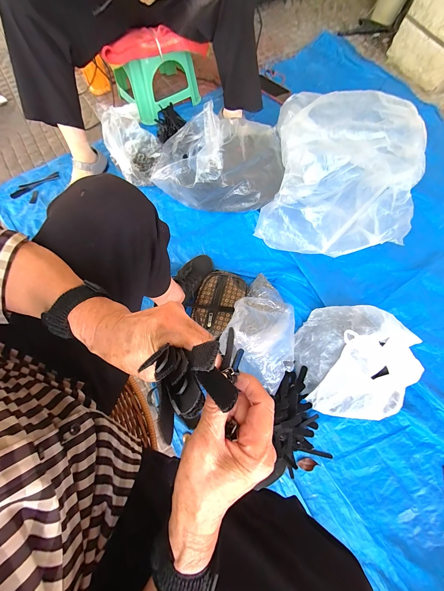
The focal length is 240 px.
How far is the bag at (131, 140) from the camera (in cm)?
83.0
